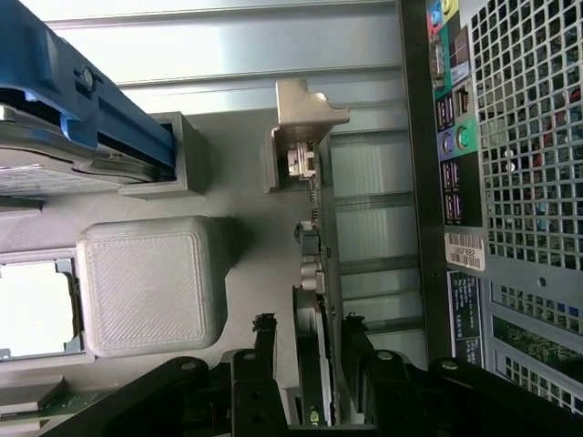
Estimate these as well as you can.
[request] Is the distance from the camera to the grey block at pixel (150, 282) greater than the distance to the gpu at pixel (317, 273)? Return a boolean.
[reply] False
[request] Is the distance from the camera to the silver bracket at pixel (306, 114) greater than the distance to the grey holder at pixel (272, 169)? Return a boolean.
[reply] False
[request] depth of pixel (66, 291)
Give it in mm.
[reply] Around 193 millimetres.
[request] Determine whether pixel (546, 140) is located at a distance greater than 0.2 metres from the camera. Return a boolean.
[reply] False
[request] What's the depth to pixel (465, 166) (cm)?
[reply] It's roughly 18.1 centimetres from the lens.
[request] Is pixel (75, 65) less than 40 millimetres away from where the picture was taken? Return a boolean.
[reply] False
